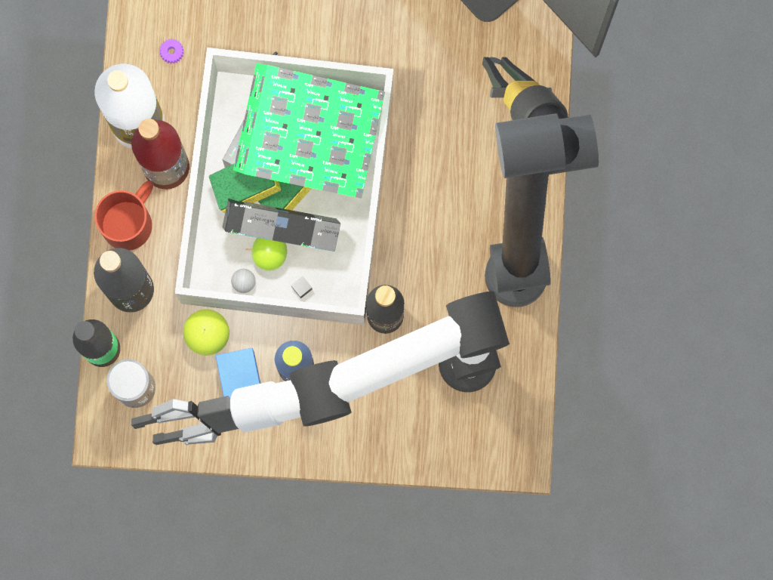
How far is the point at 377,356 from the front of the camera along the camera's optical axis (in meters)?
3.436

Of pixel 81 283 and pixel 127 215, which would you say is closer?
pixel 127 215

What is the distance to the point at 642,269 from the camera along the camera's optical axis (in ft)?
15.463

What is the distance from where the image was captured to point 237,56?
152.47 inches

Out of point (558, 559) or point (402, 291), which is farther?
point (558, 559)

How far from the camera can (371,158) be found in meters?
3.968

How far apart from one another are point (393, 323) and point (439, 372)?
14.4cm

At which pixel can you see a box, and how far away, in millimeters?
[309,131], 3791 millimeters

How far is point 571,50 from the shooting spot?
13.115 ft

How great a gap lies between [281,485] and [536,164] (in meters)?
1.518

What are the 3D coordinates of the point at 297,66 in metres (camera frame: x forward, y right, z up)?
(3.883, -0.142, 0.359)

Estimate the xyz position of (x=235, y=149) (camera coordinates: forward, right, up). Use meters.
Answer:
(3.894, -0.243, 0.225)

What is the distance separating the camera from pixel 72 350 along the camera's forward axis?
15.389 ft

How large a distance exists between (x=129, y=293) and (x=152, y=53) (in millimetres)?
466

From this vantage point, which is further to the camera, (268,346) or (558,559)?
(558,559)

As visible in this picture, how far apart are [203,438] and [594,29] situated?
2.894 feet

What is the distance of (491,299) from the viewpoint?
11.213 ft

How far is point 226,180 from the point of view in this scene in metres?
3.868
